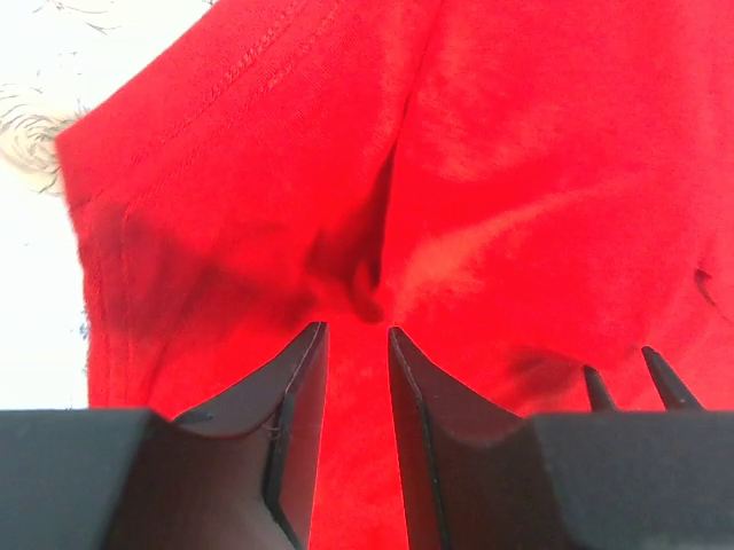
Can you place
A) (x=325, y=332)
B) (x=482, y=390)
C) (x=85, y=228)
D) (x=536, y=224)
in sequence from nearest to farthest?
(x=85, y=228), (x=325, y=332), (x=536, y=224), (x=482, y=390)

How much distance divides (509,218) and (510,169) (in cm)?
1.9

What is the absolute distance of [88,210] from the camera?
121mm

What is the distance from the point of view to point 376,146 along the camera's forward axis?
13.6 cm

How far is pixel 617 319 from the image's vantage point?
206 millimetres

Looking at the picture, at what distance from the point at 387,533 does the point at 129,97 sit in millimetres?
251

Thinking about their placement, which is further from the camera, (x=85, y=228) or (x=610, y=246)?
(x=610, y=246)

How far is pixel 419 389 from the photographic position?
3.53 inches

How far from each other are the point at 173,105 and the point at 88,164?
0.088 ft

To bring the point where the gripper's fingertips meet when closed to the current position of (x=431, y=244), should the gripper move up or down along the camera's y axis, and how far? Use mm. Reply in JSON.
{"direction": "up", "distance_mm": 30}

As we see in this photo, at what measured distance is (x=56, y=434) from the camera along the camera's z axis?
1.29 inches

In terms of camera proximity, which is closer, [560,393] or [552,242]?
[552,242]

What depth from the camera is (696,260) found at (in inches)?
8.47

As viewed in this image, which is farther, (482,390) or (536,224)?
(482,390)

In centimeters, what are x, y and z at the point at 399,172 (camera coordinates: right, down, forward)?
(1.3, -3.4, 14.4)

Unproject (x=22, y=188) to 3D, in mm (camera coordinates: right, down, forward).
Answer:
(-86, -23, 114)

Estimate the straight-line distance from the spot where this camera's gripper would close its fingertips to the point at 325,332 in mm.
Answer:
11

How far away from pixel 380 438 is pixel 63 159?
16.7cm

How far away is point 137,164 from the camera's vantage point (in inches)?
4.63

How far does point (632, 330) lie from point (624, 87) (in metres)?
0.119

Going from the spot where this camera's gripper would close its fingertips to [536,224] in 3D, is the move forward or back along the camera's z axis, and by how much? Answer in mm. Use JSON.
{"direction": "forward", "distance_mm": 19}

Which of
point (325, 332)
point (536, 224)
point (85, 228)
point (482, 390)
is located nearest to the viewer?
point (85, 228)

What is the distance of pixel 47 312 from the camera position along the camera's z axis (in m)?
0.133

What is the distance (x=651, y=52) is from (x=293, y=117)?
0.119 metres

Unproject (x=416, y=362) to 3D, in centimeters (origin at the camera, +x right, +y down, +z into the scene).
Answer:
(1.4, 2.0, 10.6)

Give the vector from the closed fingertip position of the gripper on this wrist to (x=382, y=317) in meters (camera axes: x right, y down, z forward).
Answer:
(0.011, -0.003, 0.022)

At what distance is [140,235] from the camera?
0.126 meters
